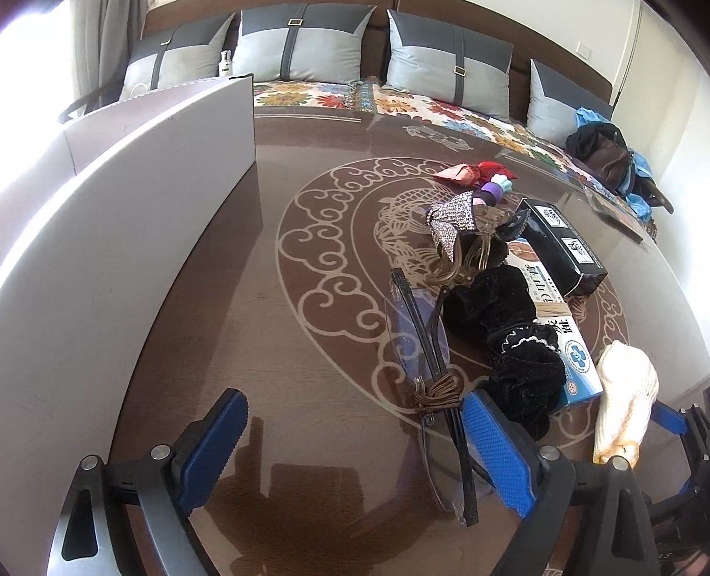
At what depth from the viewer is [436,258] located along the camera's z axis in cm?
20.9

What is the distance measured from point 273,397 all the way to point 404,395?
0.067 m

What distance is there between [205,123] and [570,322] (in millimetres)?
288

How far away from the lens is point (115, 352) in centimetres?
10.6

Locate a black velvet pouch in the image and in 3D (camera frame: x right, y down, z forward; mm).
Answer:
[509, 335], at (80, 23, 130)

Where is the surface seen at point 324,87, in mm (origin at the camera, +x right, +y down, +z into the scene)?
(-108, -728, 845)

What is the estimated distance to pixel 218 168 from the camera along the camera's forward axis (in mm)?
200

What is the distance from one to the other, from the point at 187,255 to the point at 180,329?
6.1cm

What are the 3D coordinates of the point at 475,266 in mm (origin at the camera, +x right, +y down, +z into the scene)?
(73, -14, 163)

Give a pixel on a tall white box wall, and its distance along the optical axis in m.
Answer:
(127, 223), 0.109 m

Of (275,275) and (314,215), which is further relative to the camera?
(314,215)

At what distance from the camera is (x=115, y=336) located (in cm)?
10.7

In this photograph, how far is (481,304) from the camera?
14.7 centimetres

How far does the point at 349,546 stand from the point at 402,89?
49.32 inches

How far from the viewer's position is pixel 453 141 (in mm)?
405

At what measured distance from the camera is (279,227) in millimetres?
210

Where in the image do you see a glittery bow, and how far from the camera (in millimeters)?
(453,218), 152 millimeters

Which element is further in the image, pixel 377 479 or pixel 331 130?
pixel 331 130

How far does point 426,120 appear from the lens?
2.254ft

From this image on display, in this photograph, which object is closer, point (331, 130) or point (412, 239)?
point (412, 239)
